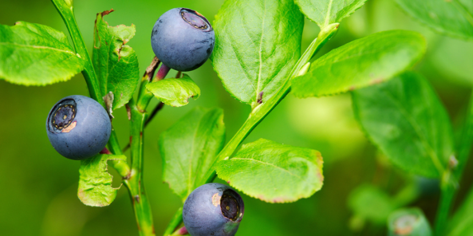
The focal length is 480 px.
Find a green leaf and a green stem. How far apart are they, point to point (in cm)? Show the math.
Green leaf: pixel (361, 63), depth ≈ 5.4 cm
Green stem: pixel (273, 100), depth ≈ 6.6 cm
Difference across the image ≈ 1.0 cm
Depth difference = 6.6 - 5.4 = 1.2 cm
Straight-line distance = sqrt(difference across the image^2 + depth difference^2) = sqrt(1.0^2 + 1.2^2) = 1.6 cm
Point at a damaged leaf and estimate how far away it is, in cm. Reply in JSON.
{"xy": [274, 172], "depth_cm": 5.7}
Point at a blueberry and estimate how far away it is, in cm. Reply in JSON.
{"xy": [78, 127], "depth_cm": 5.8}
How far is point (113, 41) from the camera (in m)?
0.06
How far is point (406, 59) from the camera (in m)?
0.05
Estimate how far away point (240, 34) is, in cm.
6.8
